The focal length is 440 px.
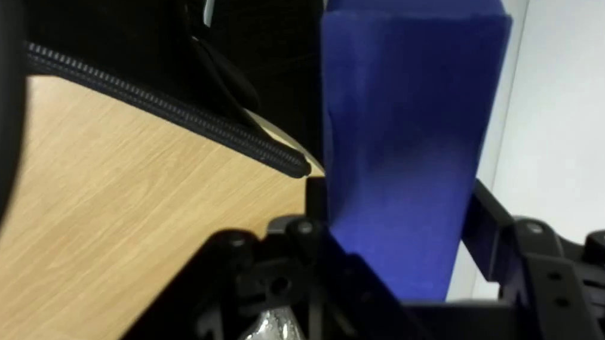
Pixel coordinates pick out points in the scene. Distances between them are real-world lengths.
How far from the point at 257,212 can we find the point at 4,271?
1.149ft

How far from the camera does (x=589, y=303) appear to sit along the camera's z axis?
0.087 meters

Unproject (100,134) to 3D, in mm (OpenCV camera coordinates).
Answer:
(-244, -43, 533)

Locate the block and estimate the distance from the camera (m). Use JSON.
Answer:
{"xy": [415, 124], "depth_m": 0.136}

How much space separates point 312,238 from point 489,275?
6.0 centimetres

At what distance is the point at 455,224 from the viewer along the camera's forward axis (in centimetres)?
15.2

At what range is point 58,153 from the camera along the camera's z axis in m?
0.529

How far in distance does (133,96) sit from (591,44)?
38.1 cm

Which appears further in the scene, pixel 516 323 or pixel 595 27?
pixel 595 27

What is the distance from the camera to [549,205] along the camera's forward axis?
0.515 meters

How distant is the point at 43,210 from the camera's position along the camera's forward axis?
56.8cm

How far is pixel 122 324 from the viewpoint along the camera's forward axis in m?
0.750

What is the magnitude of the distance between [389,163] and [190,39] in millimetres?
477

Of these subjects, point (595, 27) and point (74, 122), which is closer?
point (595, 27)

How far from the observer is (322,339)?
105 millimetres

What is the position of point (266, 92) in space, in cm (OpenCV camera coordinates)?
(-11.5, -25.1, 140.2)

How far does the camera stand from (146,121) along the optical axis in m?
0.543

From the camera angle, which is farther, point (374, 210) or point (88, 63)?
point (88, 63)
